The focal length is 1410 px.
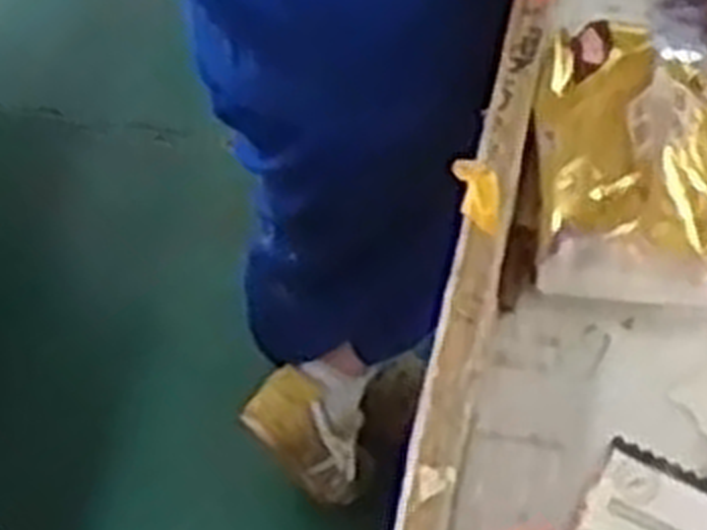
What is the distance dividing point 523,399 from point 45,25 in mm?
1595

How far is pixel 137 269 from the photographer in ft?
6.368

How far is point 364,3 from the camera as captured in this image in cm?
81.7

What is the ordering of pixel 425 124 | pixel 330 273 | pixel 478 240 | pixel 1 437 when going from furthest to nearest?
pixel 1 437, pixel 330 273, pixel 425 124, pixel 478 240

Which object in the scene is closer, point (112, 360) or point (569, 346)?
point (569, 346)

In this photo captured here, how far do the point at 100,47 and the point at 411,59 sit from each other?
139.1cm

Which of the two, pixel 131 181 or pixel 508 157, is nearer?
pixel 508 157

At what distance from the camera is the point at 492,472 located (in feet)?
2.143

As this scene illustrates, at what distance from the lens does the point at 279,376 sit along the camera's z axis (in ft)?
4.712

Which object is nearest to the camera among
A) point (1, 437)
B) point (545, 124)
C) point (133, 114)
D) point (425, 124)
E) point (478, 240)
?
point (478, 240)

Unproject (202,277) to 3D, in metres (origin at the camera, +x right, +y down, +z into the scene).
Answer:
(-0.205, 0.016, 1.909)

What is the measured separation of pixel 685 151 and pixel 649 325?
8.9cm

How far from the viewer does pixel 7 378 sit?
1.885m

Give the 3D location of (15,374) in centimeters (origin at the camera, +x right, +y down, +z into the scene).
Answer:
(-45.3, 14.7, 188.6)

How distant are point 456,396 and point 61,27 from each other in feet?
5.410

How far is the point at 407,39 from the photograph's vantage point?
2.712ft

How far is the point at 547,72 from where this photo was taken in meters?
0.712

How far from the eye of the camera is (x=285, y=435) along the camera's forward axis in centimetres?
145.5

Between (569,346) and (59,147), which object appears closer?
(569,346)

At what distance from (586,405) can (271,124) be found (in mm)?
338

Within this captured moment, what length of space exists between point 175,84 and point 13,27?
10.26 inches

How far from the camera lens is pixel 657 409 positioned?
0.666 metres

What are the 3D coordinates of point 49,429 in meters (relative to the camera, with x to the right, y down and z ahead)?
(-0.397, 0.215, 1.845)
